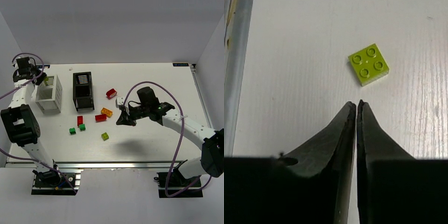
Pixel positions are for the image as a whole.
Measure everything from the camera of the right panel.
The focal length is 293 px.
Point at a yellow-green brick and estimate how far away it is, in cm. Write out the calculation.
Pixel: (369, 64)
Edge pixels: (362, 50), (376, 78)
Span in pixels = √((376 − 362)² + (78 − 50)²) = 31 px
True span ≈ 3.3 cm
Distance from the camera = focal length × true span ÷ span in pixels = 293 × 3.3 ÷ 31 = 31.2 cm
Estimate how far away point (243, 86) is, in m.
0.314
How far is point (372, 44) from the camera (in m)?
0.320
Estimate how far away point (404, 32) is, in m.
0.323
